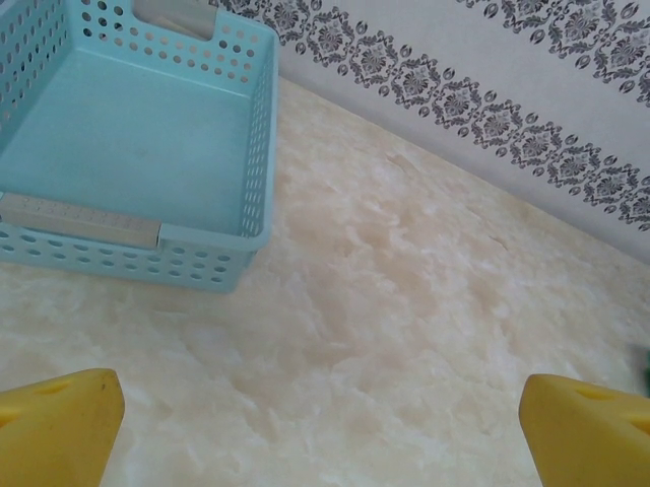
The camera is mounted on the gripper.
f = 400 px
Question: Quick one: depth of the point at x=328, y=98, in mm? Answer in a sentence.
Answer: The point at x=328, y=98 sits 541 mm from the camera.

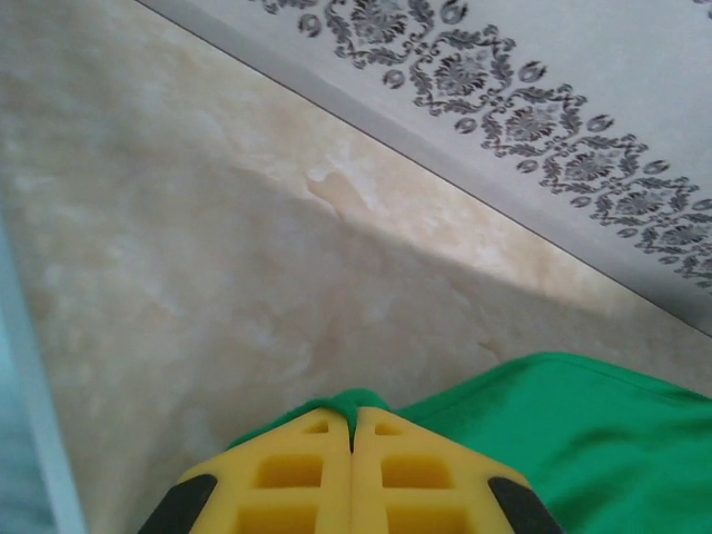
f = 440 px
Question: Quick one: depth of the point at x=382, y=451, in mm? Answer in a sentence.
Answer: The point at x=382, y=451 sits 73 mm from the camera.

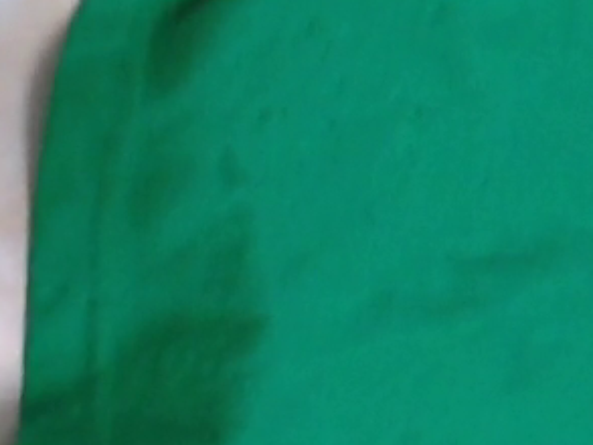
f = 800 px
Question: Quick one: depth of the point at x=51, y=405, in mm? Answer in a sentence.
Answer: The point at x=51, y=405 sits 169 mm from the camera.

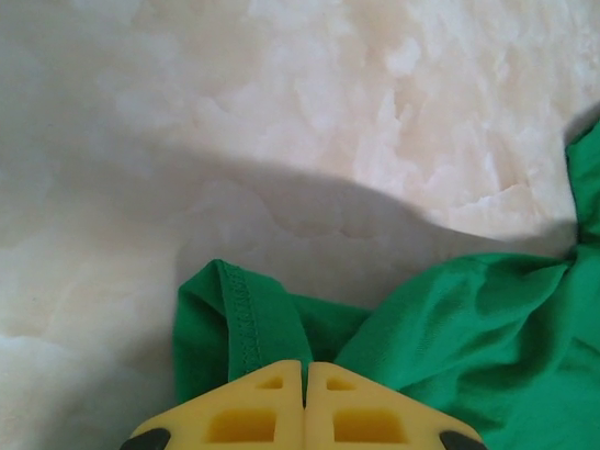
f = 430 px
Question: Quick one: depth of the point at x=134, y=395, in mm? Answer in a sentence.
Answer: The point at x=134, y=395 sits 148 mm from the camera.

